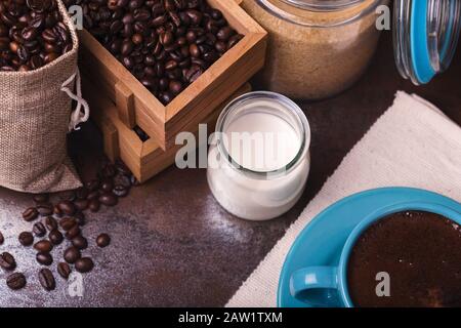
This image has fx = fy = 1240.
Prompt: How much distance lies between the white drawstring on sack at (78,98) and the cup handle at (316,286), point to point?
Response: 21.5 cm

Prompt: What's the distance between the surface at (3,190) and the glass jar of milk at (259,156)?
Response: 19.0 cm

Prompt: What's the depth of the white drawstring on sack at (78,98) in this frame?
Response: 83.8 cm

